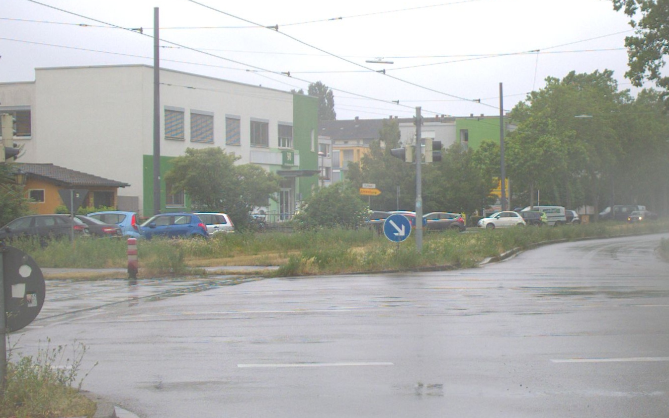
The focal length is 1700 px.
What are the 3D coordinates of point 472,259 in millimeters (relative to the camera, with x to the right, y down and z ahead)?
(3071, 1108, 37791)

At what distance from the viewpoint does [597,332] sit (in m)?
19.0

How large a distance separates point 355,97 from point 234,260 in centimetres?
873

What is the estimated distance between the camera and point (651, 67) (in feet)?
183

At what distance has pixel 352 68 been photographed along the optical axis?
35951mm

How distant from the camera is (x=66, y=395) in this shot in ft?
38.9

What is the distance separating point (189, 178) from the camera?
78.5 m

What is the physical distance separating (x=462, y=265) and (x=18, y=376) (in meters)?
24.9

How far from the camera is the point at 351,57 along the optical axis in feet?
118

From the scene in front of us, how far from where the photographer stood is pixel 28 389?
453 inches

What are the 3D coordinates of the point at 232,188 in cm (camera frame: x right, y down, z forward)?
(-467, -94, 7839)

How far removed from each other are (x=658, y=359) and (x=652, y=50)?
40.5m

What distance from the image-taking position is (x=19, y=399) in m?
11.2

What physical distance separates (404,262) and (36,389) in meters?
24.8

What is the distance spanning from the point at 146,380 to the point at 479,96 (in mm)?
22280

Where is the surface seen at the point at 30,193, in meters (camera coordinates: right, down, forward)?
(-12.19, -0.63, 68.62)

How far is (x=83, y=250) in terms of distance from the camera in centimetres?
4196
